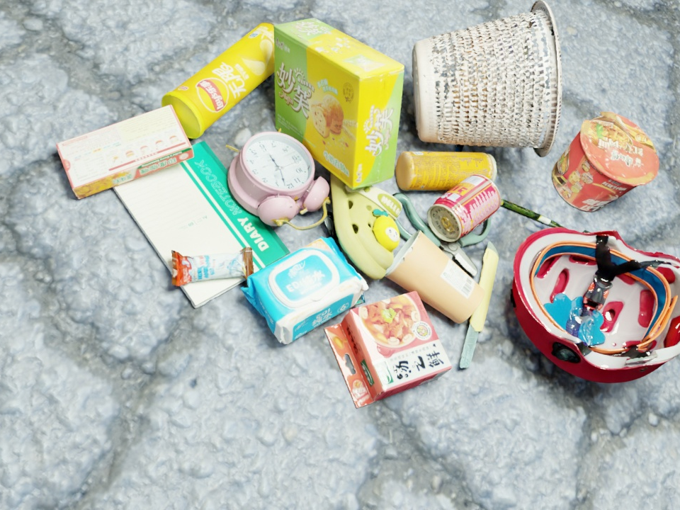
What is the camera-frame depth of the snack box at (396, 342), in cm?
82.9
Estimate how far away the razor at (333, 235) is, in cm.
88.0
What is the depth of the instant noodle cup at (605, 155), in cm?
104.5
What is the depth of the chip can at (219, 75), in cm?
93.8
